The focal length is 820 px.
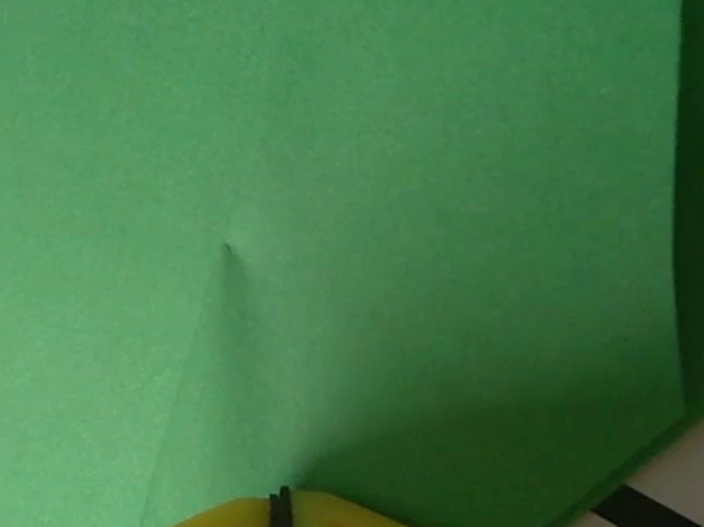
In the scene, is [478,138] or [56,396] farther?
[56,396]

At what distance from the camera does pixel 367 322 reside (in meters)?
0.086

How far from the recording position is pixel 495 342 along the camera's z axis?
0.259 feet

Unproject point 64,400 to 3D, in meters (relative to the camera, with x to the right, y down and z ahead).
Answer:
(-0.042, 0.020, 0.116)

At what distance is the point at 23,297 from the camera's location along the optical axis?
0.118 m

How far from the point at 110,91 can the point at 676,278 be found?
0.234 feet

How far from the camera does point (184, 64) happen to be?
96 millimetres

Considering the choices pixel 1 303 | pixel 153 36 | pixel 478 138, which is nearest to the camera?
pixel 478 138

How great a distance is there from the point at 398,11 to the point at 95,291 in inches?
2.24

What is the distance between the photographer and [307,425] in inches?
3.61

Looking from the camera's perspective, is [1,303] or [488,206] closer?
[488,206]

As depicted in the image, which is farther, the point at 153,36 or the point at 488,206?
the point at 153,36

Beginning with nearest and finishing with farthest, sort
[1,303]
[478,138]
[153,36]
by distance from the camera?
[478,138] → [153,36] → [1,303]

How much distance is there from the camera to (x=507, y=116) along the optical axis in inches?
3.00

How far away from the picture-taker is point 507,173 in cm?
7.7

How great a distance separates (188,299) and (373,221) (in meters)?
0.029

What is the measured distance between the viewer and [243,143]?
9.3 centimetres

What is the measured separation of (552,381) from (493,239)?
14 mm

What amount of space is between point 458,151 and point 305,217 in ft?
0.063

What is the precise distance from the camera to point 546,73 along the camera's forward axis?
0.074 meters

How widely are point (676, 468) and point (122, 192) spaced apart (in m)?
0.071

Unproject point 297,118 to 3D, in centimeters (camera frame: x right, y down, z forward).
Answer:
(-0.6, -1.6, 8.9)

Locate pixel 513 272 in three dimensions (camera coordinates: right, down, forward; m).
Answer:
(0.015, 0.001, 0.077)
